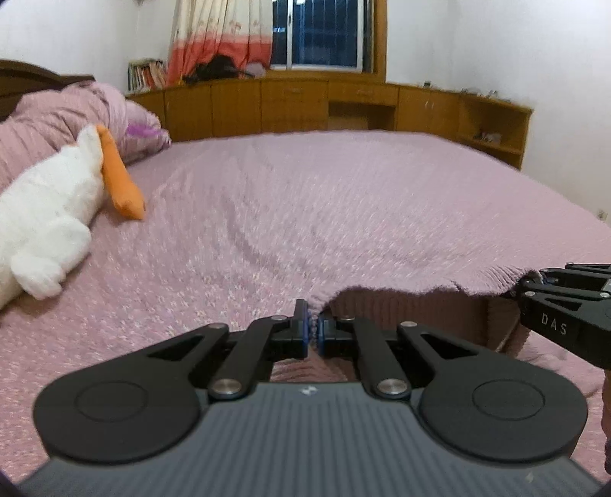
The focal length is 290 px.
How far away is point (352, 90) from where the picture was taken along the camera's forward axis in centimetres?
220.7

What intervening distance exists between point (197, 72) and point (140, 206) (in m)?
1.926

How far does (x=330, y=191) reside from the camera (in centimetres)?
66.7

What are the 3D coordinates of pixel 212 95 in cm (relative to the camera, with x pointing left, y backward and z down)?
(76.5, -197.8, -114.4)

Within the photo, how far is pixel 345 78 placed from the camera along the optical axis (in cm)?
219.1

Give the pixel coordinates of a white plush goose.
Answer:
[50,226]

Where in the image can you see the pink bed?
(343, 213)

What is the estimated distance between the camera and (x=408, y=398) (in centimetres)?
5.8

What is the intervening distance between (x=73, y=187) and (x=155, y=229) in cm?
20.6

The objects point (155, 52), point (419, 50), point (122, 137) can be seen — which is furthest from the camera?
point (419, 50)

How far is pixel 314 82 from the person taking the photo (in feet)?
6.943

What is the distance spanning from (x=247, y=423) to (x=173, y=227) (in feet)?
1.751

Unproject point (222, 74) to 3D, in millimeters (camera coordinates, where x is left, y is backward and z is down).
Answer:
(712, -2011, -1368)

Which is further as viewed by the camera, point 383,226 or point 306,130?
point 306,130

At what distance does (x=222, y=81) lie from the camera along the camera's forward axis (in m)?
1.946

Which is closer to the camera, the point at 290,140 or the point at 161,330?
the point at 161,330

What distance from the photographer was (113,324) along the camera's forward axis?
290 mm

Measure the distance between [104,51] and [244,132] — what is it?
1435 millimetres

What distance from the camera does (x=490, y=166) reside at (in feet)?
3.295
